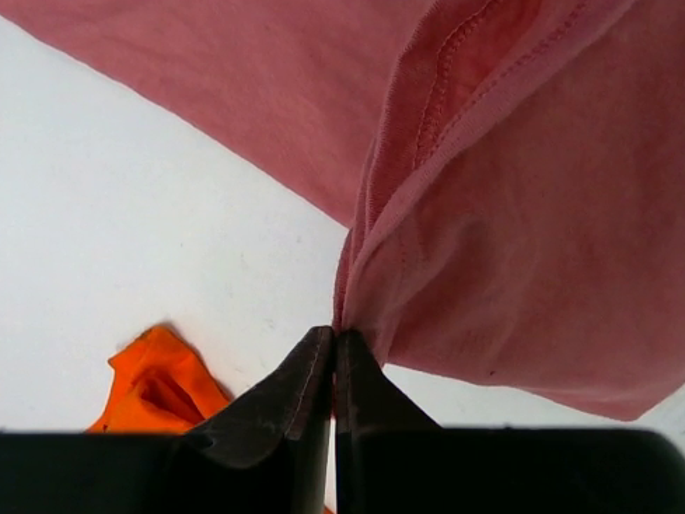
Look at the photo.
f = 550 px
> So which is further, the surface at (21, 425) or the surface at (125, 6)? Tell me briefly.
The farther one is the surface at (21, 425).
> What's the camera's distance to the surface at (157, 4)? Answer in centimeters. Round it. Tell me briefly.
Its depth is about 26 centimetres.
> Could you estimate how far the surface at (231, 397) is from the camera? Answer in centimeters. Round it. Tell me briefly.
Around 34 centimetres.
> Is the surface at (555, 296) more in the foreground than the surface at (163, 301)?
yes
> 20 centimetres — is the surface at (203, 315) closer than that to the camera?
no
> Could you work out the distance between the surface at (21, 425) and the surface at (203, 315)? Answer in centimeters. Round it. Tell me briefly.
About 26 centimetres, straight-line.
